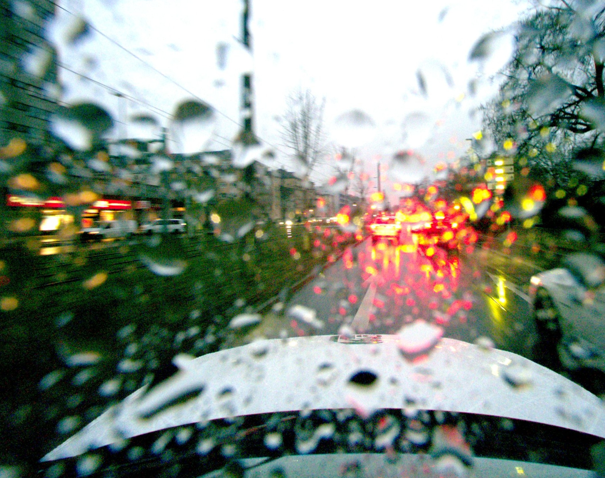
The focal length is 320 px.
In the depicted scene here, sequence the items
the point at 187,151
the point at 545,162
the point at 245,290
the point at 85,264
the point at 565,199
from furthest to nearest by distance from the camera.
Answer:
1. the point at 187,151
2. the point at 545,162
3. the point at 565,199
4. the point at 85,264
5. the point at 245,290

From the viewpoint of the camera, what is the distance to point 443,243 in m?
14.6

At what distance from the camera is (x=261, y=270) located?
8586 mm

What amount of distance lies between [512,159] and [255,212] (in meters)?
20.4

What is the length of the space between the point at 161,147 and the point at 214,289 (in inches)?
726

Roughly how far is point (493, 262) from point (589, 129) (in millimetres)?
14548

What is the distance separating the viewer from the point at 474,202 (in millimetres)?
21680

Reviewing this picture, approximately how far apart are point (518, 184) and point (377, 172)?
28.3 m

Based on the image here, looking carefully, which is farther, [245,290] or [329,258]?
[329,258]

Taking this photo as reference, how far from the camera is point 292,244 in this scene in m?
17.0

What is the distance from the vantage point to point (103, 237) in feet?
112

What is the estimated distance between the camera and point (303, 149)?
42.3ft

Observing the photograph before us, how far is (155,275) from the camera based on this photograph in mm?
8953

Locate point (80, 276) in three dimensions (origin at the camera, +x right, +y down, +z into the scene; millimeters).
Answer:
(-5477, 879, 9241)

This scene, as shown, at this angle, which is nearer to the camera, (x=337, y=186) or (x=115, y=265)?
(x=115, y=265)

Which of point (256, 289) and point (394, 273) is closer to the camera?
point (256, 289)

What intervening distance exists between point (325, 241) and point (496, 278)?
465 inches

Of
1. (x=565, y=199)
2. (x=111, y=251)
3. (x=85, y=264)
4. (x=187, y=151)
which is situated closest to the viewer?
(x=85, y=264)

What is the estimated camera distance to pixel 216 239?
76.9ft

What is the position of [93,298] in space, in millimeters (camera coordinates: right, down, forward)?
(-3804, 1057, 6808)

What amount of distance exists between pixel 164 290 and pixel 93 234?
30.9 meters

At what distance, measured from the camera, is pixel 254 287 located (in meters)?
6.71

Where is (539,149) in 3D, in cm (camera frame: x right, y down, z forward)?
(1562, -573, 1868)
